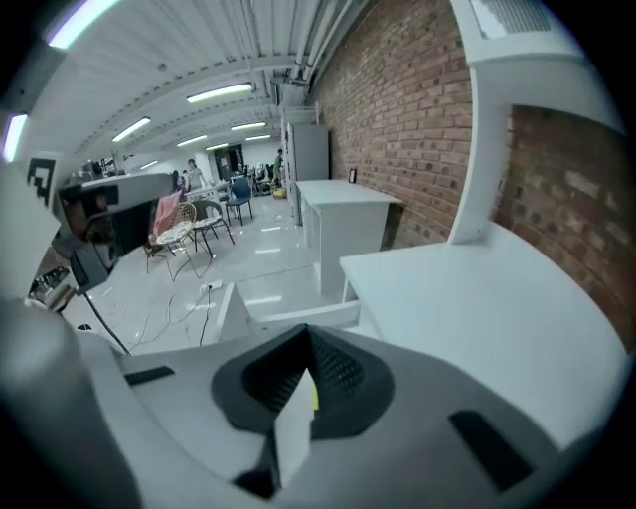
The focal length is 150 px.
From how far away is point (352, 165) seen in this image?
147.9 centimetres

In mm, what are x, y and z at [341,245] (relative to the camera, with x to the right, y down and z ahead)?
(177, -60, 982)

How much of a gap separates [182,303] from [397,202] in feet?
6.666

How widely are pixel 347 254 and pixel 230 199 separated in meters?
2.608

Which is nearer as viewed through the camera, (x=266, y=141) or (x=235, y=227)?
(x=235, y=227)

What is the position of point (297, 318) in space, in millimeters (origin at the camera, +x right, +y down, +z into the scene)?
(-40, 153, 339)

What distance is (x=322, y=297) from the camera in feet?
4.022

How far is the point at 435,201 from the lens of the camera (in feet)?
2.147

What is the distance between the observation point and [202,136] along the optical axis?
3.320m

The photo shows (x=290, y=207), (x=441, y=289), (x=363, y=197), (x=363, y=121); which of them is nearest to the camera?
(x=441, y=289)

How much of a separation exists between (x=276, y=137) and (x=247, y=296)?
4.925 metres

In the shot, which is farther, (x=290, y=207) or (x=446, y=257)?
(x=290, y=207)

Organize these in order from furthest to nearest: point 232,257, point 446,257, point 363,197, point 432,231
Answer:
1. point 232,257
2. point 363,197
3. point 432,231
4. point 446,257

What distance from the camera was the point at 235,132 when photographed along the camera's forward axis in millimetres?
3625

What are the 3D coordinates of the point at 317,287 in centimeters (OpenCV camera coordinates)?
(2.6, 30.0, 131.8)

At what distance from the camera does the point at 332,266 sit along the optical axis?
3.516ft

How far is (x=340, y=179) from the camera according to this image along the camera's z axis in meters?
1.862

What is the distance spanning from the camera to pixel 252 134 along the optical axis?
378.4 cm

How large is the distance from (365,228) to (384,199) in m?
0.229

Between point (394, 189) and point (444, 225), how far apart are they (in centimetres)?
46.9

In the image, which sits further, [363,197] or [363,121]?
[363,121]

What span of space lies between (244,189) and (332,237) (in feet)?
7.997

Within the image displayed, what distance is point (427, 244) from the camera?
760 mm
